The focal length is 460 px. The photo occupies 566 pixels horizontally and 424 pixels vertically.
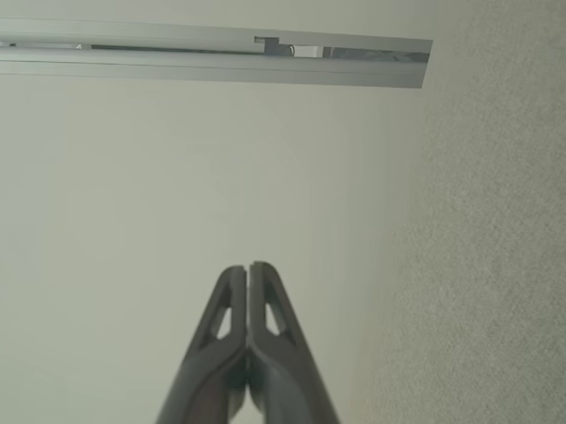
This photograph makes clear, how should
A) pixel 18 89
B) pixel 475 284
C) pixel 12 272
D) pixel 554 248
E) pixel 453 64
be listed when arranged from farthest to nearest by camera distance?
pixel 12 272 > pixel 18 89 > pixel 453 64 > pixel 475 284 > pixel 554 248

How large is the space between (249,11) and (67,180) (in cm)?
33.9

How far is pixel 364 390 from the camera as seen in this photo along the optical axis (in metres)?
0.506

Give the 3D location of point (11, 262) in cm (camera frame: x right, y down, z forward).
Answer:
(-43.5, 8.1, 68.9)

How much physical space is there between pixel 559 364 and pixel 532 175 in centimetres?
8.7

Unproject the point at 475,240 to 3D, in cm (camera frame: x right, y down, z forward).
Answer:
(11.1, 1.7, 27.5)

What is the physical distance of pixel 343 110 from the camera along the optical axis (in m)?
0.621

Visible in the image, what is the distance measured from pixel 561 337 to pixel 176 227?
0.557 metres

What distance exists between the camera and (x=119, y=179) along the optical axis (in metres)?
0.637

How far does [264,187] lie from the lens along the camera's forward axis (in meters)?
0.658

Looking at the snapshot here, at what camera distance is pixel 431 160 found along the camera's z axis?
0.352 meters

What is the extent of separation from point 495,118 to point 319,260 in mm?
482

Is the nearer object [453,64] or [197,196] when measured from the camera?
[453,64]

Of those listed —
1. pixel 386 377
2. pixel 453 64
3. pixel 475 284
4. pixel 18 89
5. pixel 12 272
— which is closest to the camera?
pixel 475 284

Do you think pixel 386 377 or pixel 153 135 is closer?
pixel 386 377

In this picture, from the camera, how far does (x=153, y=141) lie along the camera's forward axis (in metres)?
0.618

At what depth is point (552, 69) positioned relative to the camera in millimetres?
218

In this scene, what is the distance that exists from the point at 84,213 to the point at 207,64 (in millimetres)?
286

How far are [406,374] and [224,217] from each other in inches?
14.90

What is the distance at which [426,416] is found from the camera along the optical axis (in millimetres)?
326

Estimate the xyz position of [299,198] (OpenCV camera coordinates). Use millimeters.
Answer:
(21, -20, 672)

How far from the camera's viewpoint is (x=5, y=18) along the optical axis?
0.532m

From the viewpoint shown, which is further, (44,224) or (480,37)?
(44,224)
